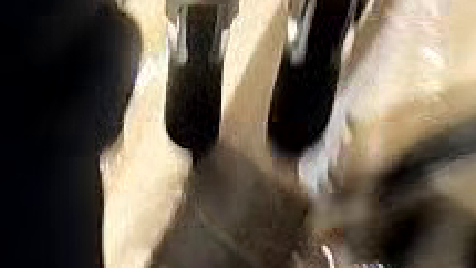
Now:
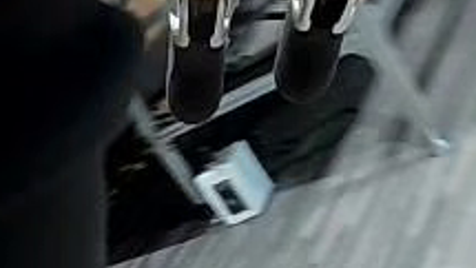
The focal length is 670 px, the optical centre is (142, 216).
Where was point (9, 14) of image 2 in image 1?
on the gripper
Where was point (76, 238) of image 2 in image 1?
on the gripper
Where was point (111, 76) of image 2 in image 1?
on the gripper
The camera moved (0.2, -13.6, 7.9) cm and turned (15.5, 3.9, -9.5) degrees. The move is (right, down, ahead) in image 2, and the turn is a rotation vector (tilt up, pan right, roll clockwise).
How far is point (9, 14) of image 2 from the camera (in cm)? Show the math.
In image 1: it moves with the camera, so can't triangulate
Estimated depth ≈ 5.3 cm
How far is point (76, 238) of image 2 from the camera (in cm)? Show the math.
In image 1: it moves with the camera, so can't triangulate
Estimated depth ≈ 6.9 cm
